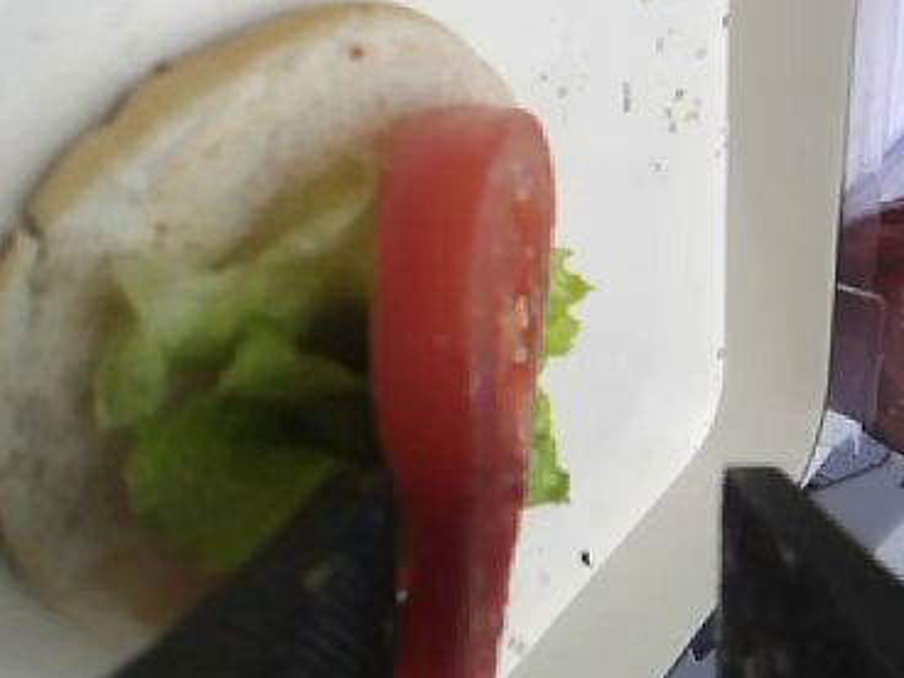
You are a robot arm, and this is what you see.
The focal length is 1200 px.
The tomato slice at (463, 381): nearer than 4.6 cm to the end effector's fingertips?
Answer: yes
